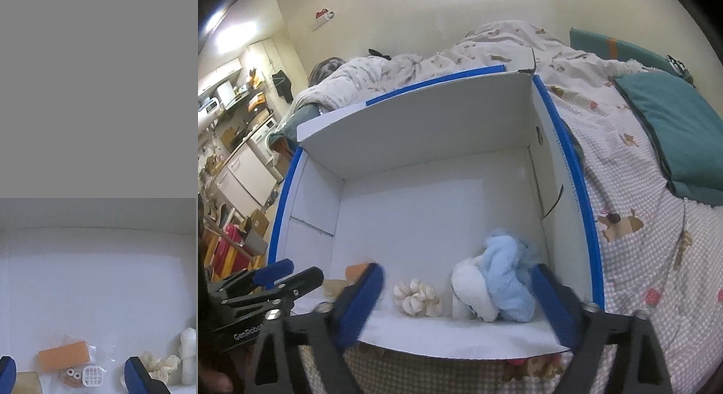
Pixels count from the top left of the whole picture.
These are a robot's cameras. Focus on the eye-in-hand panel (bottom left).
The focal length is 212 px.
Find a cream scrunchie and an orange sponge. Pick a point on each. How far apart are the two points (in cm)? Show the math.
Cream scrunchie: pixel (161, 365), depth ≈ 20.3 cm
Orange sponge: pixel (64, 360), depth ≈ 21.0 cm
Difference in the image plane ≈ 10.3 cm
Depth difference = 21.0 − 20.3 = 0.7 cm
Total distance = √(difference in the image plane² + depth difference²) = √(10.3² + 0.7²) = 10.3 cm
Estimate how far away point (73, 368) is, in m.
0.216
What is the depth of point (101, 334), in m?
0.234
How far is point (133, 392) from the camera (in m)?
0.097
